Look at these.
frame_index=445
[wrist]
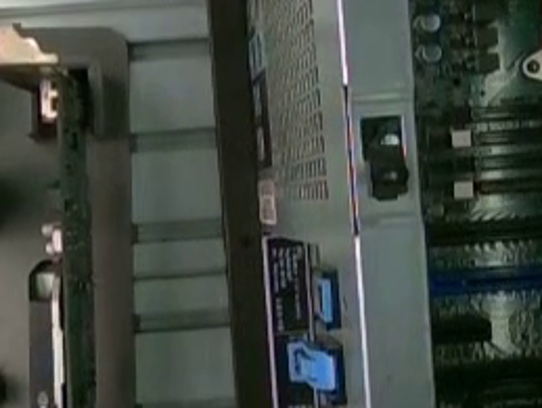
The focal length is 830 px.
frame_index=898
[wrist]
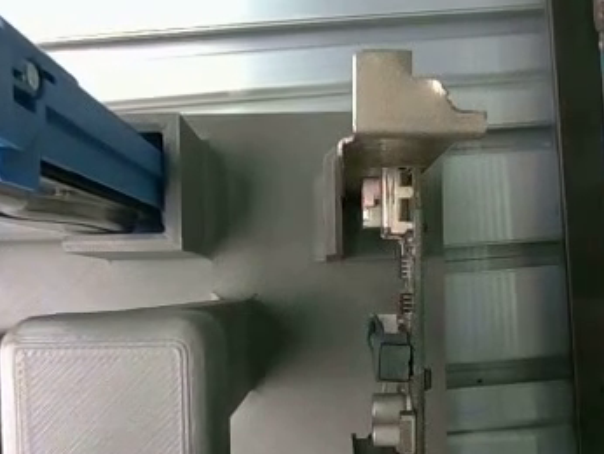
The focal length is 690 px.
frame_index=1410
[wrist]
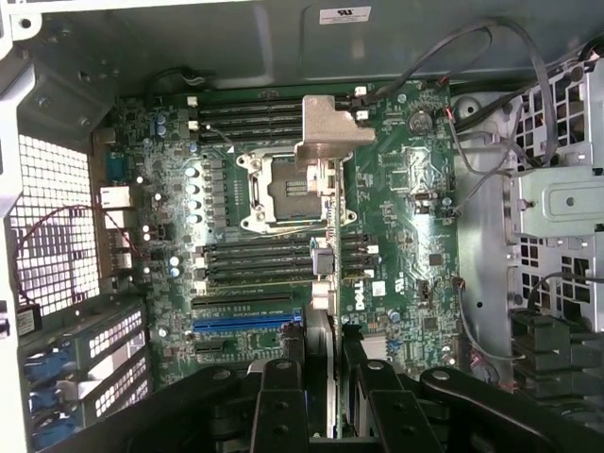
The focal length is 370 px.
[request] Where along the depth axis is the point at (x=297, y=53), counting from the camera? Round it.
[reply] 27cm.
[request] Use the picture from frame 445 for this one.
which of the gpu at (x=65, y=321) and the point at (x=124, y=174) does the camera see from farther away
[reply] The point at (x=124, y=174).
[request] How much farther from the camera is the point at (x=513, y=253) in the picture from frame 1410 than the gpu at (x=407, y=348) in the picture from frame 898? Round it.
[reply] 20cm.
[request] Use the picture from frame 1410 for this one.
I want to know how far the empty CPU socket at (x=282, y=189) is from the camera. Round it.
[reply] 33cm.
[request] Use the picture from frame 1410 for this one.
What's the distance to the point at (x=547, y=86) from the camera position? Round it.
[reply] 25cm.
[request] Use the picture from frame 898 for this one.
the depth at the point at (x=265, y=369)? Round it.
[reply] 23cm.
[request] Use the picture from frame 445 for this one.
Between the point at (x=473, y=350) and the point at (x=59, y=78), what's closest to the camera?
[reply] The point at (x=59, y=78).
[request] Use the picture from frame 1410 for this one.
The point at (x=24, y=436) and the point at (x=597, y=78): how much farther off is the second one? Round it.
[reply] 7cm.
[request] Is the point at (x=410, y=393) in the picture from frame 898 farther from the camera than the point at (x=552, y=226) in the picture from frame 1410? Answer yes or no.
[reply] No.
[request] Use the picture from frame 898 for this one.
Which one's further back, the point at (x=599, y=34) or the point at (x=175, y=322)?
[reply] The point at (x=599, y=34).
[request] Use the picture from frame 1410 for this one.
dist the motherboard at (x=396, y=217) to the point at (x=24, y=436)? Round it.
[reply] 29cm.
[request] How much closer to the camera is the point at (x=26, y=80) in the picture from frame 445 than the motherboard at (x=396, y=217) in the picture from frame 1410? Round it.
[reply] 7cm.
